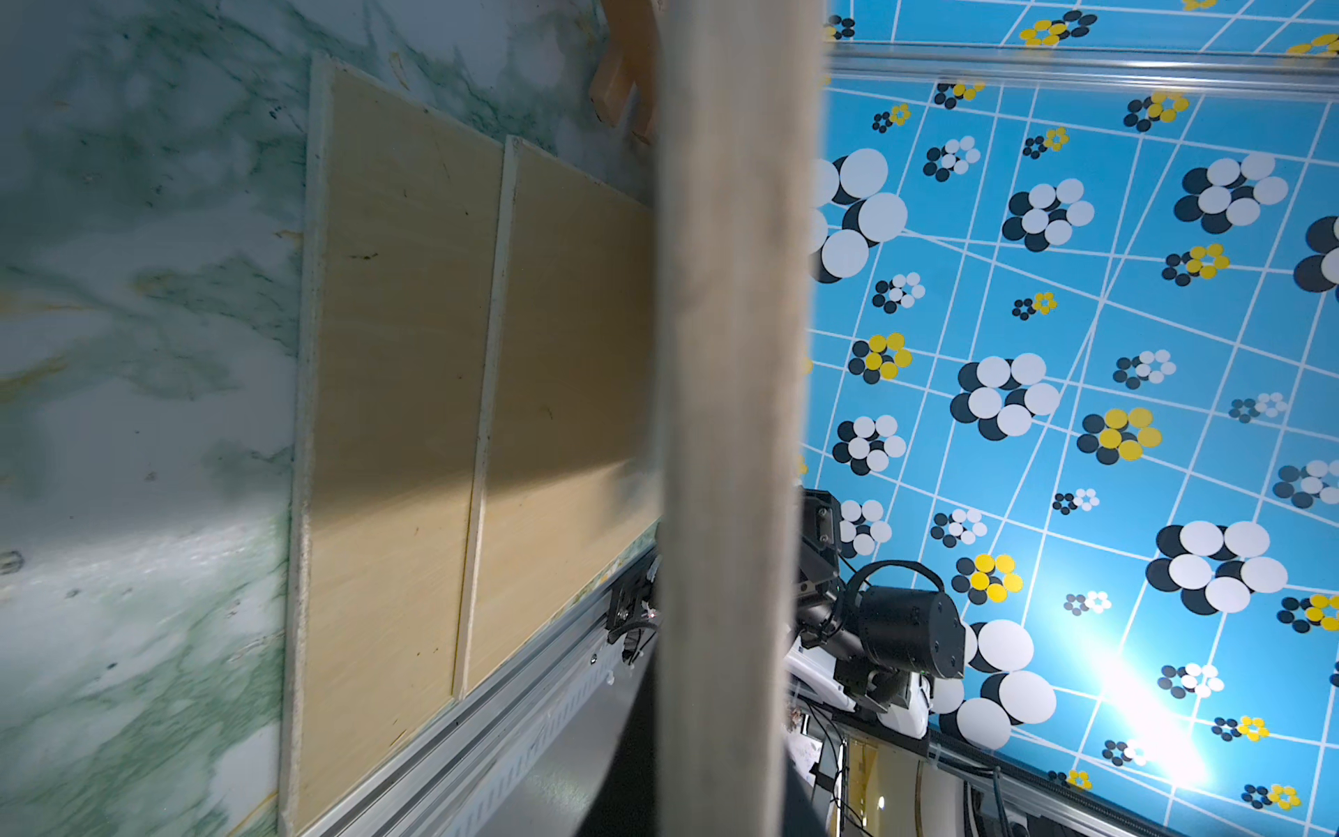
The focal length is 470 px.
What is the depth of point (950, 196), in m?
0.77
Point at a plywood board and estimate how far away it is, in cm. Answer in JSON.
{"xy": [402, 169], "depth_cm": 19.0}
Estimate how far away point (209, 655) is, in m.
0.17
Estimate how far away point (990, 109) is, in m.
0.75
